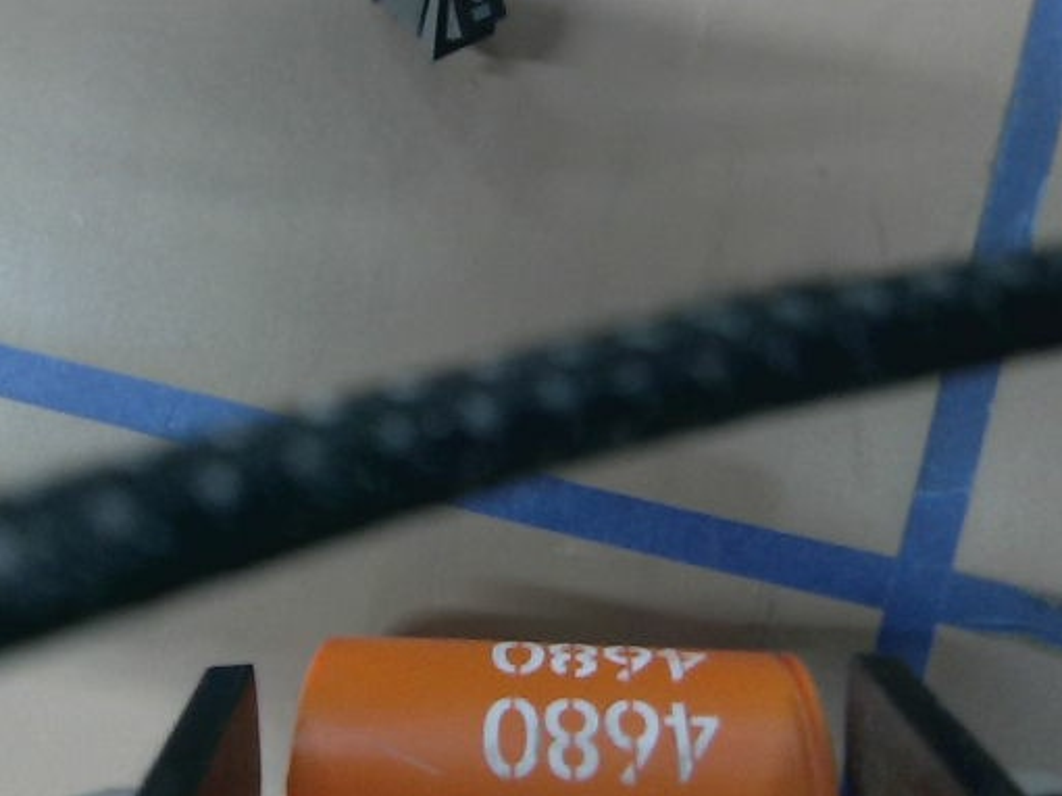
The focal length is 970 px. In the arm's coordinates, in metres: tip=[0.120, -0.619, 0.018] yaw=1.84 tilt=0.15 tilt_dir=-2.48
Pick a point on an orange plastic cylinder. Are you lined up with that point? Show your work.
Orange plastic cylinder: pixel (444, 736)
Spot straight below the gripper: (545, 681)
Error right in the picture ≈ -0.014 m
Error up in the picture ≈ 0.000 m
Picture right, in the arm's axes = (cos(yaw), sin(yaw)) = (cos(1.84), sin(1.84)) = (-0.266, 0.964)
Picture up, in the arm's axes = (-sin(yaw), cos(yaw)) = (-0.964, -0.266)
Move = error right * picture right + error up * picture up = -0.014 * (-0.266, 0.964) + 0.000 * (-0.964, -0.266) = (0.004, -0.013) m
Goal = tip + move = (0.120, -0.619) + (0.004, -0.013) = (0.124, -0.632) m
Distance to move = sqrt(0.004^2 + (-0.013)^2) = 0.014 m
Lined up (within 0.02 m)? 0.014 < 0.02, so yes
